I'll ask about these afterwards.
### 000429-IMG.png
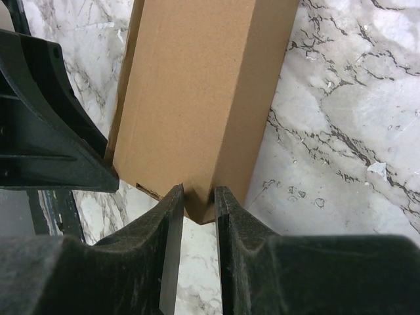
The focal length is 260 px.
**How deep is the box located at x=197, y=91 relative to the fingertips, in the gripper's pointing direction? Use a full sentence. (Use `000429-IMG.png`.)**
The fingertips would draw level with the box located at x=197, y=91 after a forward move of 1.7 inches.

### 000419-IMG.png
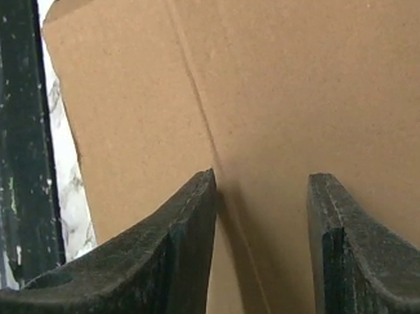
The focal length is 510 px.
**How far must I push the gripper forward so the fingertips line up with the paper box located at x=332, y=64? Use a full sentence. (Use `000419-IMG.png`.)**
Along the gripper's pointing direction, the paper box located at x=332, y=64 lies ahead of the fingertips by 1.5 inches.

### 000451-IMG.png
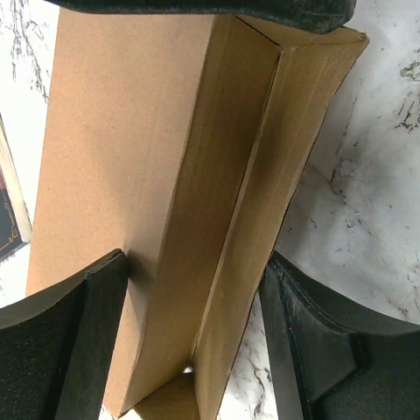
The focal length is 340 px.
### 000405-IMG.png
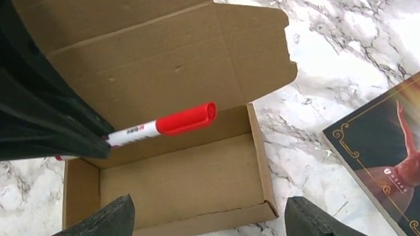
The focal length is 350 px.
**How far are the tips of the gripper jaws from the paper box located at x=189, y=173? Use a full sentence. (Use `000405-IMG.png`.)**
The Euclidean distance from the gripper fingertips to the paper box located at x=189, y=173 is 7.7 inches.

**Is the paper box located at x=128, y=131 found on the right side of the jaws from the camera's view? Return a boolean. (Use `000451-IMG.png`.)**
false

